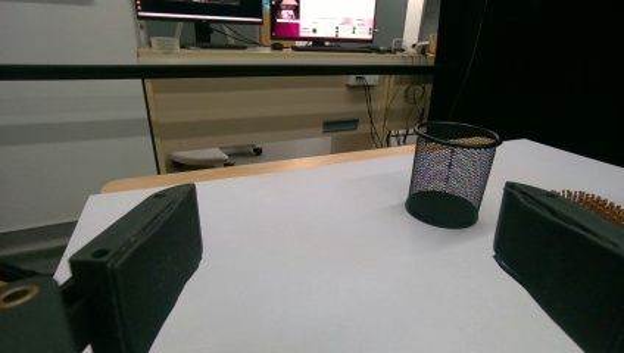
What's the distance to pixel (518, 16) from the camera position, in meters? 1.368
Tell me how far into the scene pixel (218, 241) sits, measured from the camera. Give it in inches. 12.3
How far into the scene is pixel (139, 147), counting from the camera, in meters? 1.319
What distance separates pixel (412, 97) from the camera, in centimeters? 179.7
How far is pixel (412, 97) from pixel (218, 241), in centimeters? 170.0
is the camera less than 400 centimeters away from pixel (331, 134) yes
